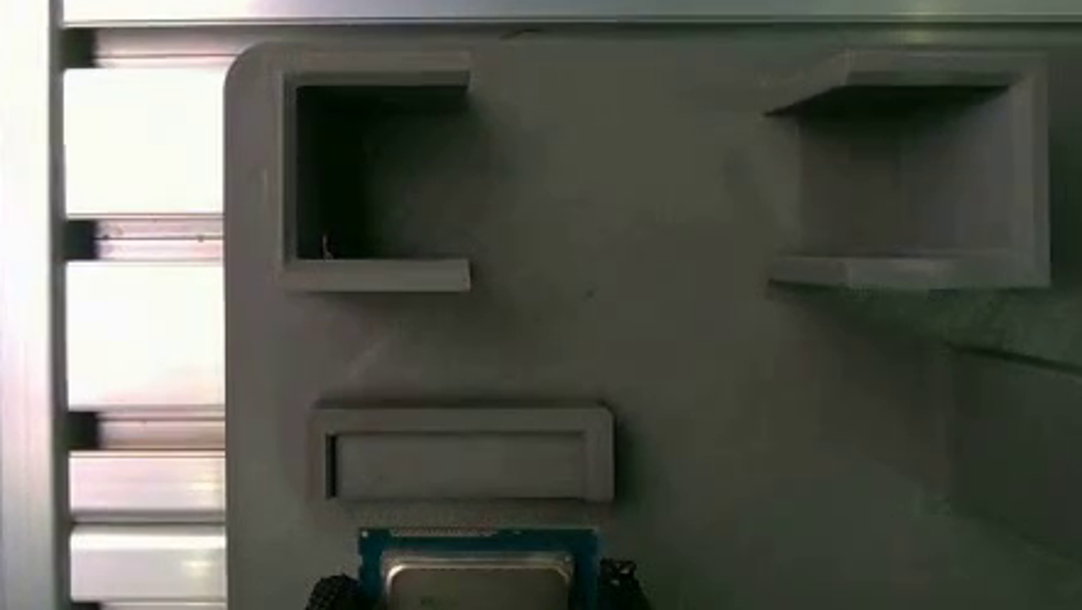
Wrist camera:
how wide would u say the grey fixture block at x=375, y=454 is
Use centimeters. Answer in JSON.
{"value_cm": 1.7}
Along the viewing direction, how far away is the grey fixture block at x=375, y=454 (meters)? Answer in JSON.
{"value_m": 0.186}
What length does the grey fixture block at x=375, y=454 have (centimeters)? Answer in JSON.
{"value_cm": 5.7}
